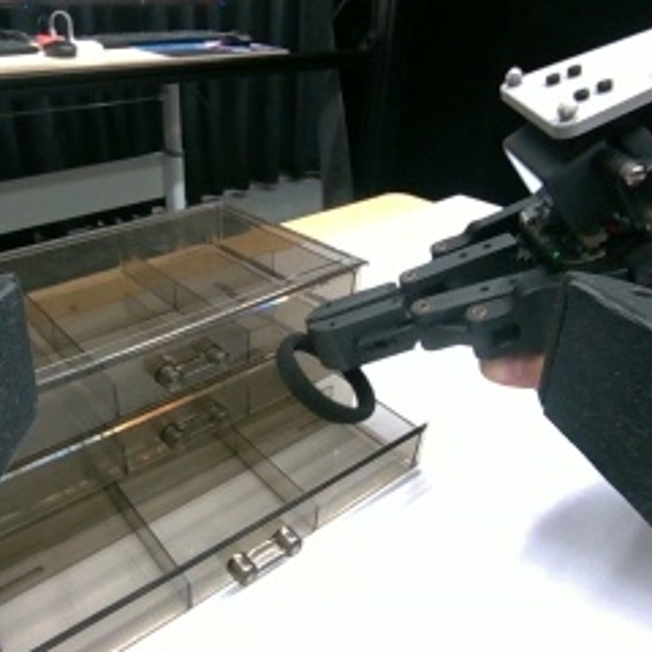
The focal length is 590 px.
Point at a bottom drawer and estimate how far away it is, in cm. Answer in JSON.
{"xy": [224, 474], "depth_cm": 31.8}
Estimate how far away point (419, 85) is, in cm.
141.0
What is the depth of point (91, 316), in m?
0.350
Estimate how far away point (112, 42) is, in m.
1.513
